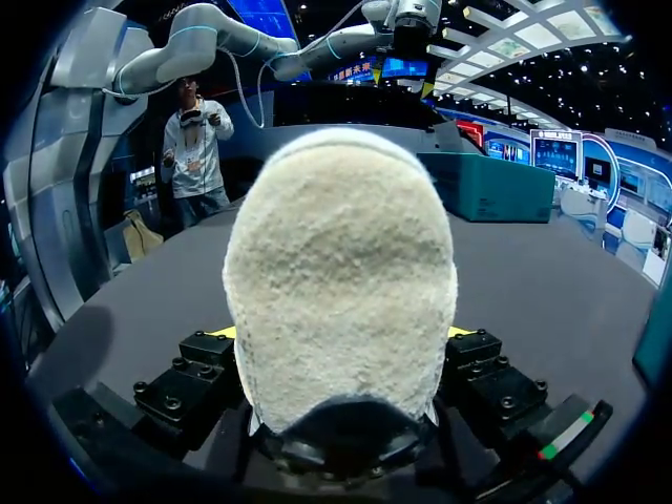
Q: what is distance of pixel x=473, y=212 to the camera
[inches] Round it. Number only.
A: 16
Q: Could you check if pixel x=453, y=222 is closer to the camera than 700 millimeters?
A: yes
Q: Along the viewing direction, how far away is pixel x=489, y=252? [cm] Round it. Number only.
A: 27
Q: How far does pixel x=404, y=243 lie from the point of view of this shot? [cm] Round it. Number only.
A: 5
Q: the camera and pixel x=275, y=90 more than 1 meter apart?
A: yes
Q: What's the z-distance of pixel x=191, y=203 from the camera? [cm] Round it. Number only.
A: 128
